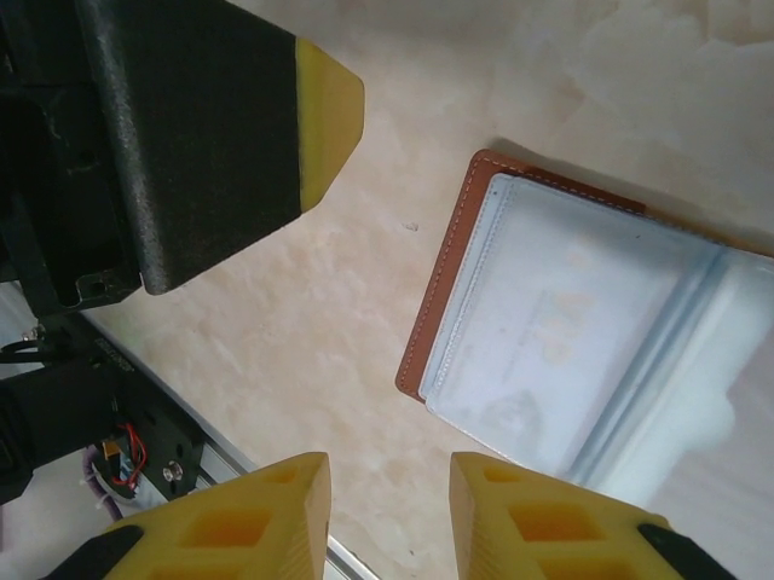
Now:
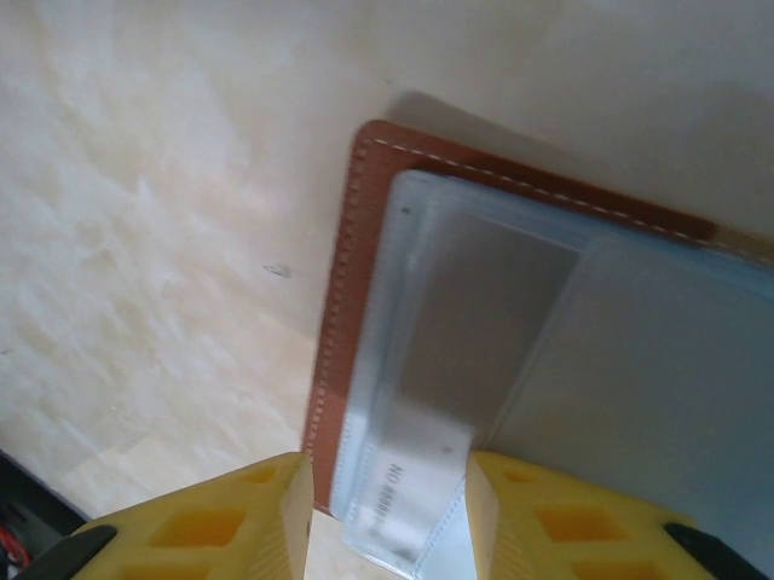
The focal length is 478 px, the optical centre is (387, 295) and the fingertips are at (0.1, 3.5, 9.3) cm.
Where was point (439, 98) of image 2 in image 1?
[515, 142]
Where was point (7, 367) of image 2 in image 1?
[181, 297]
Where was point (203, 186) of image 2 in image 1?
[373, 175]
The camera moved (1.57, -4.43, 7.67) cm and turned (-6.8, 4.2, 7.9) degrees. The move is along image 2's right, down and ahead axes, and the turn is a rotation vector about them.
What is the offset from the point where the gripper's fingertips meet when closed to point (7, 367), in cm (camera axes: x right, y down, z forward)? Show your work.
Same point in image 1: (181, 297)
Lens distortion: small
With the camera's turn undone = (181, 297) rotated by (6.8, -4.2, -7.9) degrees = (136, 271)
Shift in x = 136 − 7 = 129 px
Pixels from centre = 136 − 387 = -251 px
Depth = (focal length × move right − pixels from centre × move ahead) ÷ shift = (478 × 1.57 − (-251) × 7.67) ÷ 129 = (750.46 − (-1925.17)) ÷ 129 = 2675.63 ÷ 129 = 20.7 cm
Right of the camera ≈ -16.7 cm
Down from the camera ≈ 3.2 cm
From the fingertips = (right, down, depth) − fingertips = (-16.7, 3.2, 20.7) − (0.1, 3.5, 9.3) = (-16.8, -0.3, 11.4) cm
Between the fingers? no
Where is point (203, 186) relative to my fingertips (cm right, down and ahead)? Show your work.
Same point in image 1: (373, 175)
Lens distortion: small
With the camera's turn undone = (373, 175) rotated by (6.8, -4.2, -7.9) degrees = (316, 117)
Shift in x = 316 − 203 = 113 px
Pixels from centre = 316 − 387 = -71 px
Depth = (focal length × move right − pixels from centre × move ahead) ÷ shift = (478 × 1.57 − (-71) × 7.67) ÷ 113 = (750.46 − (-544.57)) ÷ 113 = 1295.03 ÷ 113 = 11.5 cm
Right of the camera = (x − centre x) × depth ÷ focal length = (203 − 387) × 11.5 ÷ 478 = -4.4 cm
Down from the camera = (y − centre y) × depth ÷ focal length = (186 − 295) × 11.5 ÷ 478 = -2.6 cm
From the fingertips = (right, down, depth) − fingertips = (-4.4, -2.6, 11.5) − (0.1, 3.5, 9.3) = (-4.5, -6.1, 2.2) cm
Between the fingers? no
